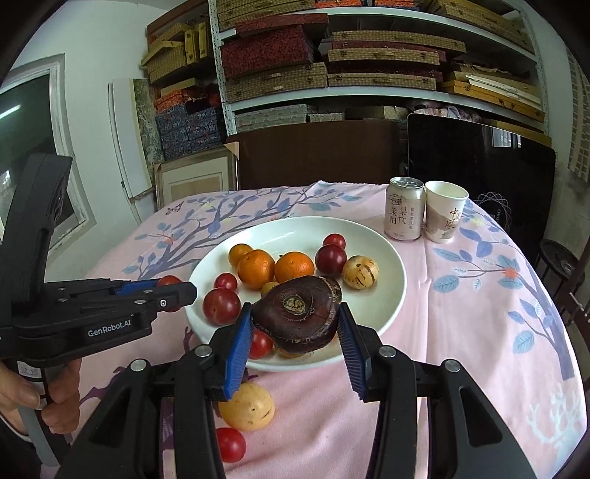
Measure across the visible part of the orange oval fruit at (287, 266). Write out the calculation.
True size ~ 4.3 cm
Edge pixels: (274, 270), (312, 260)
Size in the image = sqrt((312 - 274)**2 + (270 - 260)**2) = 39 px
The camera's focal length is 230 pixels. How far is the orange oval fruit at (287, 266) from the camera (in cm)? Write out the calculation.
Depth = focal length * true size / size in the image = 230 * 4.3 / 39 = 25.4 cm
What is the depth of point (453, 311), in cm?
20.2
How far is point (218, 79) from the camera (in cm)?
91.1
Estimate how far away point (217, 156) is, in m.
1.108
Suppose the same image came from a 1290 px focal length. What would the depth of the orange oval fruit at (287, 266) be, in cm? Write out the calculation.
Depth = focal length * true size / size in the image = 1290 * 4.3 / 39 = 142.2 cm
